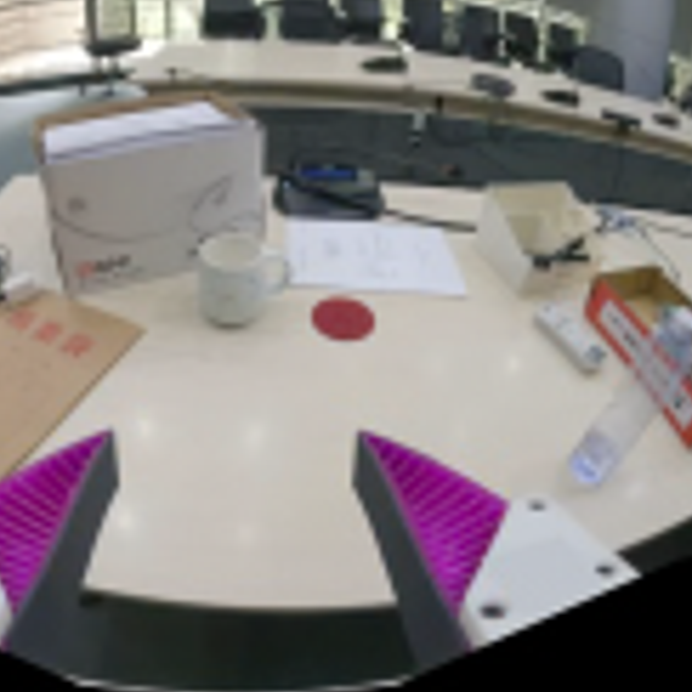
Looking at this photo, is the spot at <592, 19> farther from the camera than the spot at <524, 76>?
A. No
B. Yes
B.
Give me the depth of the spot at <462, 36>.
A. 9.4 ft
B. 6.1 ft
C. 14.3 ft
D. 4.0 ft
C.
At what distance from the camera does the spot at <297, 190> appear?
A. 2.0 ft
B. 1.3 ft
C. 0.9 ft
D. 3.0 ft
D.
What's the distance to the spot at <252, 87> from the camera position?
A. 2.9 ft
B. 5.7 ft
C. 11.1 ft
B.
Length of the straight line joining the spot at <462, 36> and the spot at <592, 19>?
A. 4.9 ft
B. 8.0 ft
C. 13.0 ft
A.
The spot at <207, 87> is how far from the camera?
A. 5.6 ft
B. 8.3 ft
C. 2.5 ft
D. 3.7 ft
A.
